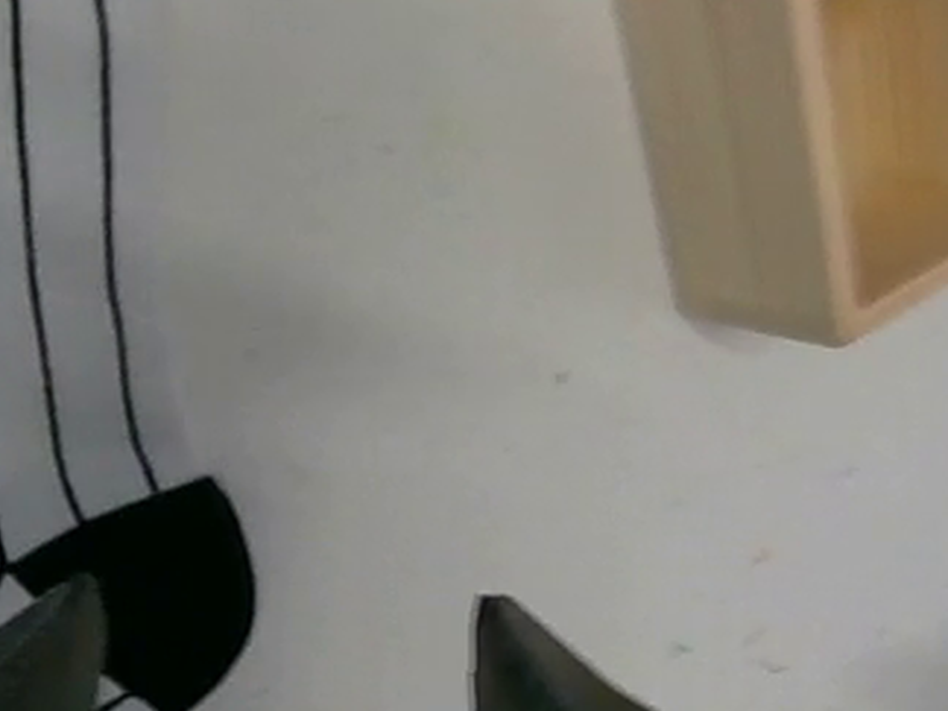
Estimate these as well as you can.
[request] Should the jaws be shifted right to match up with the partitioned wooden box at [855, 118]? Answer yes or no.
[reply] yes
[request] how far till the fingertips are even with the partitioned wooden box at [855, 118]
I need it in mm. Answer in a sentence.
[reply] In the gripper's forward direction, the gap from the tips to the partitioned wooden box at [855, 118] measures 193mm.
